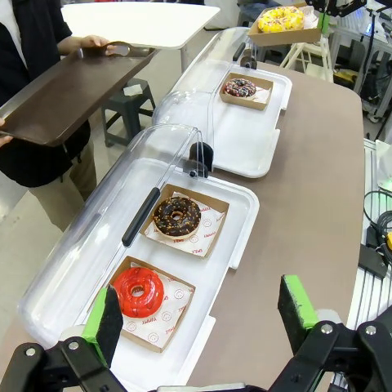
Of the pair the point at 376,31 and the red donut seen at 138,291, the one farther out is the point at 376,31.
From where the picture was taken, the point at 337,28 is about 81.2 inches away.
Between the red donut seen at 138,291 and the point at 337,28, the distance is 102.2 inches.
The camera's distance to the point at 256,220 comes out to 25.3 inches.
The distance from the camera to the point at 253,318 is 20.0 inches.
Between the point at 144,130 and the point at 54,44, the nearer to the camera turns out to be the point at 54,44.
